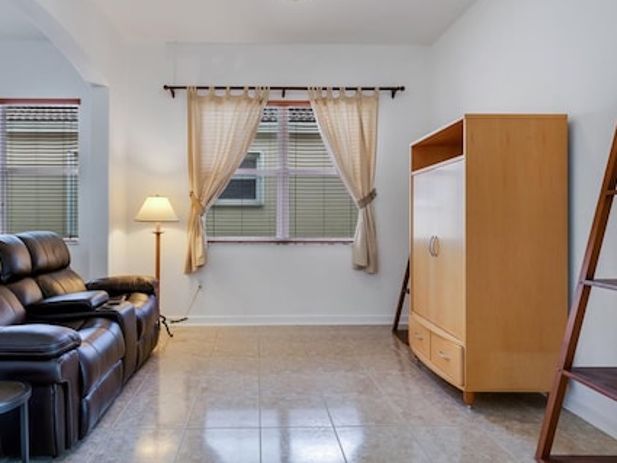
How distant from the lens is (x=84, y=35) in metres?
2.99

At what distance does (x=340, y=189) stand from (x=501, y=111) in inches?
67.2

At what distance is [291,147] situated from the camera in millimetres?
4269

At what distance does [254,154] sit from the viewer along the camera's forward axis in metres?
4.22

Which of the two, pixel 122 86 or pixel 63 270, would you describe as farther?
pixel 122 86

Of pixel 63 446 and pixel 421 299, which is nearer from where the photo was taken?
pixel 63 446

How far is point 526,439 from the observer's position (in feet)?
7.27

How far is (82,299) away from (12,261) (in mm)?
548

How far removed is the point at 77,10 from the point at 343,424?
337 cm

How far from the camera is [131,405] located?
2.36 meters

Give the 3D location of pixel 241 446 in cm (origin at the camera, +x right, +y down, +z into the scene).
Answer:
(-33, 104, 200)

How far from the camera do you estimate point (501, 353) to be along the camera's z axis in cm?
248

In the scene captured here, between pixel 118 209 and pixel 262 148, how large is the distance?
1.57m

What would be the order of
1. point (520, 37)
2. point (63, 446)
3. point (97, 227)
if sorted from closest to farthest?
point (63, 446), point (520, 37), point (97, 227)

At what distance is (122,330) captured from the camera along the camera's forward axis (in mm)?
2488

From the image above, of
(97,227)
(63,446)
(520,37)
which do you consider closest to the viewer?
(63,446)

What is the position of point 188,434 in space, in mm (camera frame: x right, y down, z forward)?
(-624, 1037, 2073)

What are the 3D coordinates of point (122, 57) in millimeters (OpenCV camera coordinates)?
(-1866, -1747, 3858)

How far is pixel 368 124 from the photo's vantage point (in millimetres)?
4237

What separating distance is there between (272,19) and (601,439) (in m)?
3.70

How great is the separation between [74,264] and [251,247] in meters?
1.83

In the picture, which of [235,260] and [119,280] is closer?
[119,280]

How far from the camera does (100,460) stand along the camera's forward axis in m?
1.82
